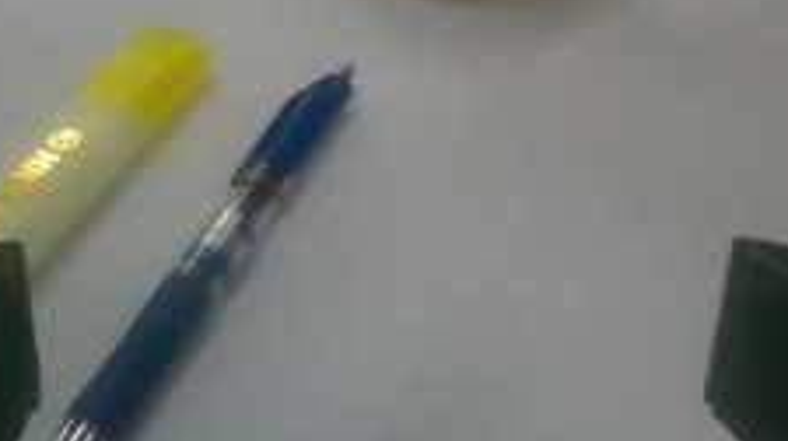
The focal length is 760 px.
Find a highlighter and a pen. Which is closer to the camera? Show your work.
Highlighter: at (57, 173), depth ≈ 18.0 cm
Pen: at (103, 407), depth ≈ 14.4 cm
Compare the depths: 14.4 < 18.0
Closer to the camera: pen
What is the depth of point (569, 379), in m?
0.165
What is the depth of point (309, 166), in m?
0.207
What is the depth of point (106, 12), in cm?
25.3
